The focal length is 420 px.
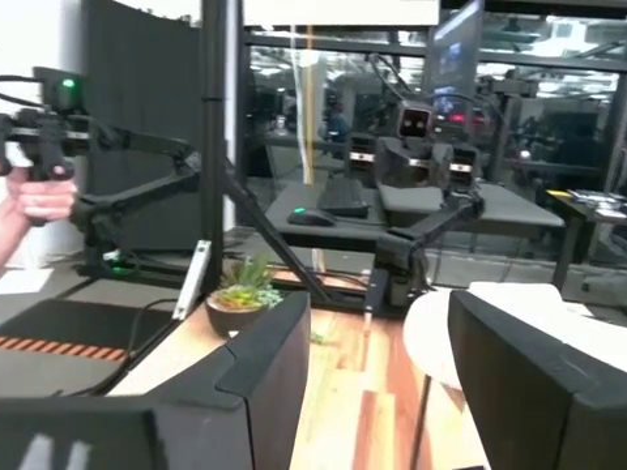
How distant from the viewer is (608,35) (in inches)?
126.78

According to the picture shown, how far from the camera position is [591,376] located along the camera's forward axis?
0.198ft

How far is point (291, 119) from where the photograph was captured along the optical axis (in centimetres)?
400.4

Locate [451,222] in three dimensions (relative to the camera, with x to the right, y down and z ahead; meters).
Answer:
(0.279, -0.025, 0.838)

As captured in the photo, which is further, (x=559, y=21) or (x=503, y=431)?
(x=559, y=21)

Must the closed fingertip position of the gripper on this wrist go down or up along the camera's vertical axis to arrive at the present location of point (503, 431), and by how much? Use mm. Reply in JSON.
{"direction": "down", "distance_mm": 17}

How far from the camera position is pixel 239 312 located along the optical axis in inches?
25.94

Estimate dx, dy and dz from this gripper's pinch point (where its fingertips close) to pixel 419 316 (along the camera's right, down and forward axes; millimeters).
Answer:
(72, 51, 248)

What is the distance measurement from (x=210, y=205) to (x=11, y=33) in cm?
269.0

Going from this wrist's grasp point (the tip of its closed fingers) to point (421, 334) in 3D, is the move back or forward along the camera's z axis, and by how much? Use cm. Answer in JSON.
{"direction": "forward", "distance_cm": 23.6}

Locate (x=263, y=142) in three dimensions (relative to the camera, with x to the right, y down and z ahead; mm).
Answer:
(-473, -883, 4130)

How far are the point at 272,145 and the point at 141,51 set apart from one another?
1385mm

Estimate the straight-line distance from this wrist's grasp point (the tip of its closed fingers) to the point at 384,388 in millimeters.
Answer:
521

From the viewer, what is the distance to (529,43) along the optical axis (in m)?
3.353

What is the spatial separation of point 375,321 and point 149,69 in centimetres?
301.8

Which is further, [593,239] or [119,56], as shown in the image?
[593,239]

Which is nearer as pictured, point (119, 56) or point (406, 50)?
point (119, 56)

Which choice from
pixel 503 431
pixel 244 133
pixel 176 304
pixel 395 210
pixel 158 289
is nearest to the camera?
pixel 503 431

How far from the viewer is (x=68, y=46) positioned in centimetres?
281.2

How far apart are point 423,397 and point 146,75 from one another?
3205 mm

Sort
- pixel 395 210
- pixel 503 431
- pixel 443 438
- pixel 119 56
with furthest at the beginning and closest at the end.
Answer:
pixel 119 56 > pixel 395 210 > pixel 443 438 > pixel 503 431

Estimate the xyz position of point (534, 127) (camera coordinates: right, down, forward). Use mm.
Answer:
(1902, -926, 3503)

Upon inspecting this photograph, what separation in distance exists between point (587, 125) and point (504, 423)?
4147mm

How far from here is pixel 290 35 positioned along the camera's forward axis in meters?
3.714

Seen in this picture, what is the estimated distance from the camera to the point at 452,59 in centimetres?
119.0

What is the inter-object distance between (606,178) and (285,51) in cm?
297.1

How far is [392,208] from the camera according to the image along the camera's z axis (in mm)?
1097
